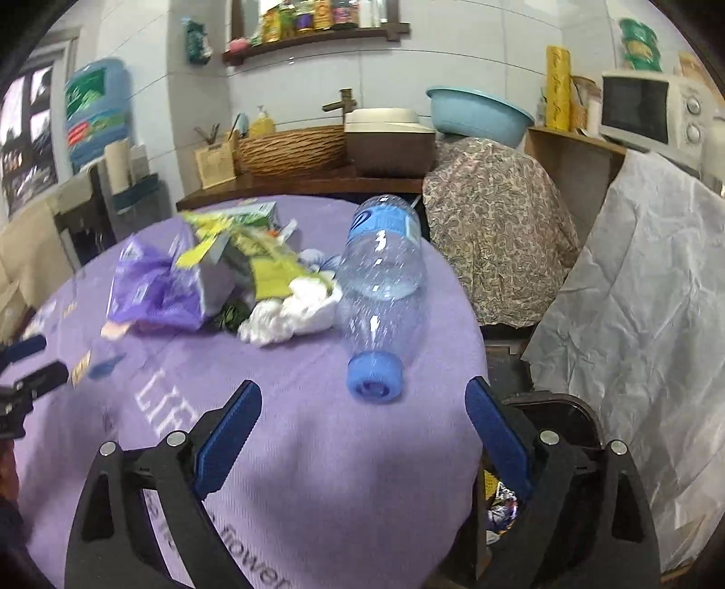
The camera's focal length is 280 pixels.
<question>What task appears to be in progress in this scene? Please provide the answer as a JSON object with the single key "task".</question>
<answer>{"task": "clearing rubbish from the table into a bin"}</answer>
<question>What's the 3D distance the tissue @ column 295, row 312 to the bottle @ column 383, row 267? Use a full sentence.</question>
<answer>A straight line from the tissue @ column 295, row 312 to the bottle @ column 383, row 267 would be 66 mm long.</answer>
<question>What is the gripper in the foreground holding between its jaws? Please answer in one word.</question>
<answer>Nothing</answer>
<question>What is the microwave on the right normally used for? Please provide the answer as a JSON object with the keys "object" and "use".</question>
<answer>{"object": "microwave", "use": "heating food"}</answer>
